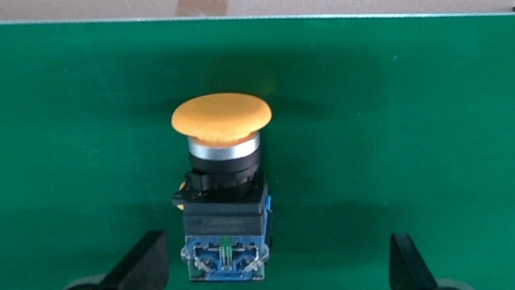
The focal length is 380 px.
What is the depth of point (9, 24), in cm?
15.5
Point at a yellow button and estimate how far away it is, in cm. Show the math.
Pixel: (222, 119)
Edges: (171, 119), (269, 119)
Size in pixels = 269 − 171 = 98 px
Physical size ≈ 3.9 cm
Distance = focal length × physical size ÷ size in pixels = 380 × 3.9 ÷ 98 = 15.1 cm
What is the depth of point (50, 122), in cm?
16.6
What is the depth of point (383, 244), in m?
0.187
